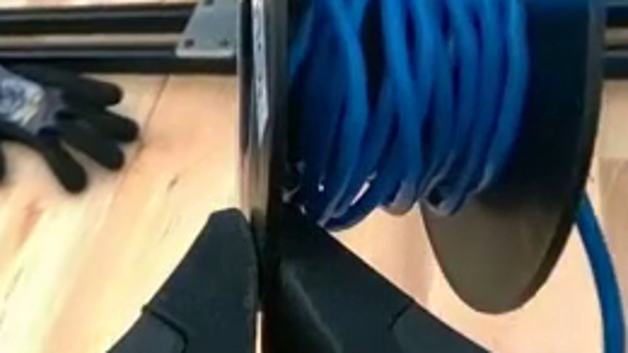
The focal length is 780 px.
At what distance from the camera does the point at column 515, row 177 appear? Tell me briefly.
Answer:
4.7 inches, roughly.
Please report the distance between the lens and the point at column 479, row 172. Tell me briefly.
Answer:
Roughly 4.8 inches.
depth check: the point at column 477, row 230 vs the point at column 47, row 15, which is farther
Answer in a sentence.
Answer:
That's the point at column 47, row 15.
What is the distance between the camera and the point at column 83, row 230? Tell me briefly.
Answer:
Roughly 21.2 inches from the viewpoint.
